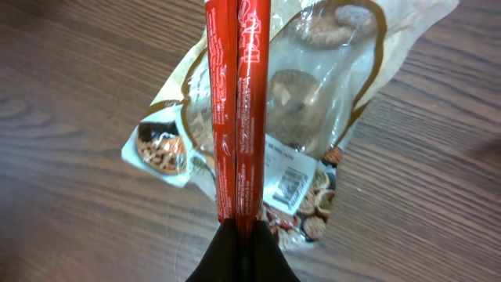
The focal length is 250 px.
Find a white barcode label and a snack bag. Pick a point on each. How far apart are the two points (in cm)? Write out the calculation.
White barcode label: at (290, 165), depth ≈ 15.6 cm
Snack bag: at (341, 40), depth ≈ 15.4 cm
Difference in the image plane ≈ 8.3 cm
Depth difference = 15.6 - 15.4 = 0.2 cm
Total distance = √(difference in the image plane² + depth difference²) = √(8.3² + 0.2²) = 8.3 cm
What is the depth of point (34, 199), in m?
0.247
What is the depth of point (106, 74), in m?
0.222
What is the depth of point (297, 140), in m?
0.156
